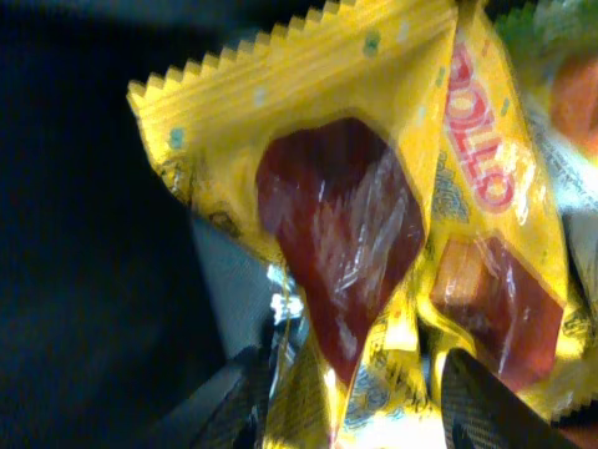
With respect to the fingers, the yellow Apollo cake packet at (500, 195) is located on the right.
